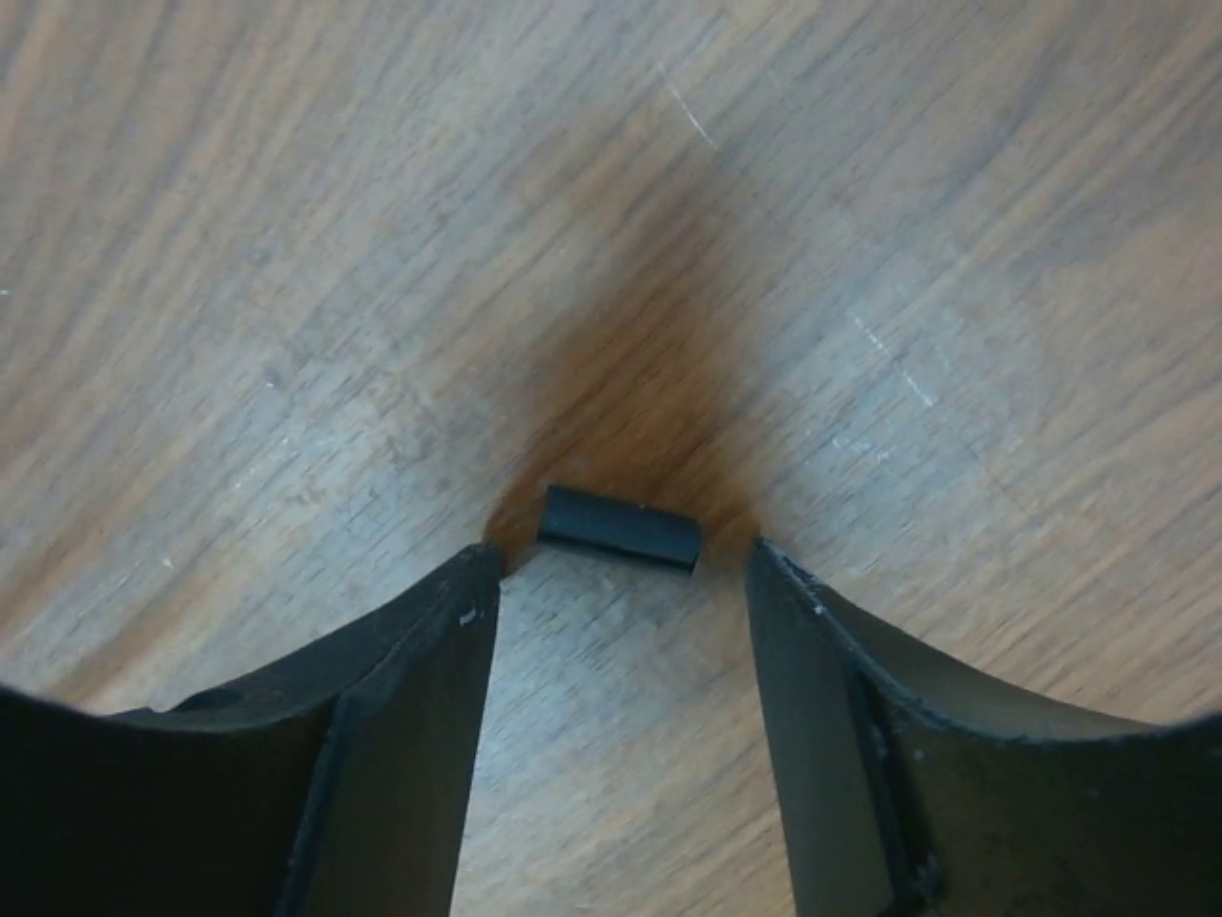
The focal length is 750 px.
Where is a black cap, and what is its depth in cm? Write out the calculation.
Location: (619, 532)
Opposite edges: (542, 512), (700, 546)
Apparent span = √((700 - 542)² + (546 - 512)²) = 162 px
True span ≈ 3.1 cm
Depth = focal length × true span / apparent span = 750 × 3.1 / 162 = 14.4 cm
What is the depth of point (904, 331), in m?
0.138
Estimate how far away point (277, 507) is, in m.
0.148
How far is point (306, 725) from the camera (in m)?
0.065
